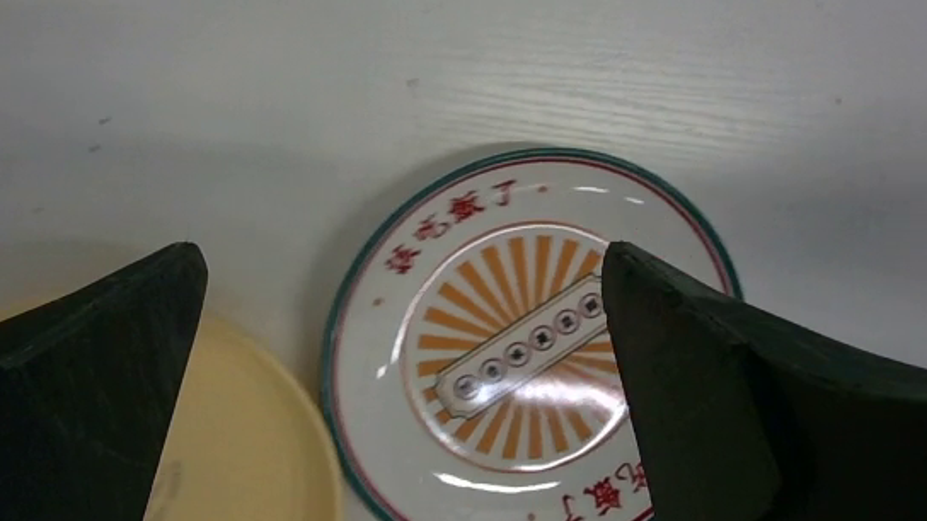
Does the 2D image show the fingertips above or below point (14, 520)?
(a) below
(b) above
b

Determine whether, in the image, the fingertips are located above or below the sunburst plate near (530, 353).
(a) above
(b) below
a

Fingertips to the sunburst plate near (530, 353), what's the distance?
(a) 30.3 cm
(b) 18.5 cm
b

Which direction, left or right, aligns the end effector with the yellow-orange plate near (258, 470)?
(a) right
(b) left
b

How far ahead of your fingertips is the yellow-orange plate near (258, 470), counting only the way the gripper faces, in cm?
0.7 cm

